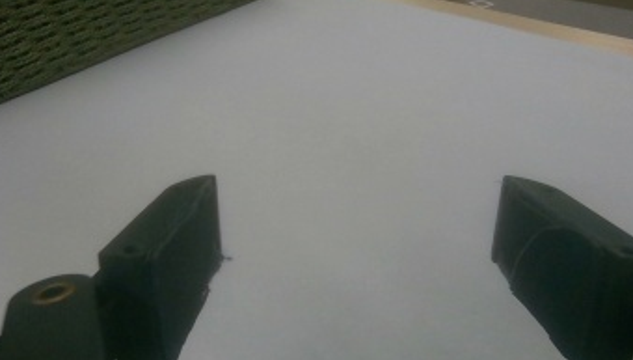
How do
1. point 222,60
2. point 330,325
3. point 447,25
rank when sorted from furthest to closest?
point 447,25, point 222,60, point 330,325

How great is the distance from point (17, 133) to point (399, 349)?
0.30 metres

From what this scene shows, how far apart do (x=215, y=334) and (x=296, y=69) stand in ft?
0.80

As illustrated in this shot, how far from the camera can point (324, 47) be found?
387 mm

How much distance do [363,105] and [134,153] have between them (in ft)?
0.55

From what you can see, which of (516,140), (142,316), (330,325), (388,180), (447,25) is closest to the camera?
(142,316)

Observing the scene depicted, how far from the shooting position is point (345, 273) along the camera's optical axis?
0.653 ft

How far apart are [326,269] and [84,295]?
147mm

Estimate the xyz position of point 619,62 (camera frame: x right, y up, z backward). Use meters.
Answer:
(0.263, 0.102, -0.344)

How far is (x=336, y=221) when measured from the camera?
0.736 ft

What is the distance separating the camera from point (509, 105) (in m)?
0.30

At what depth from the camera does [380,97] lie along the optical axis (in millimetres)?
316

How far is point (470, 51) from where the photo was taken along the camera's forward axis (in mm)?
371

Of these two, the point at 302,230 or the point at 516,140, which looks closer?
the point at 302,230

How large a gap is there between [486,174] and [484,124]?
0.06 m

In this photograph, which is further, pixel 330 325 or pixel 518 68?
pixel 518 68

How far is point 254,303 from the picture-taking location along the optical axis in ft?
0.62

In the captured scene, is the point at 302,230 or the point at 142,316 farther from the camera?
the point at 302,230

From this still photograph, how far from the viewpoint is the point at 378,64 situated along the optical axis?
35.8 cm

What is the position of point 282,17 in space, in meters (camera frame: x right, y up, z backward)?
(-0.038, 0.181, -0.448)

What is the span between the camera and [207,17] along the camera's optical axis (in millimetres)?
451

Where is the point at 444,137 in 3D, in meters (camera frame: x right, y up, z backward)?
(0.088, 0.030, -0.277)

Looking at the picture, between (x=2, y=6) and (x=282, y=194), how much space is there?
270 mm
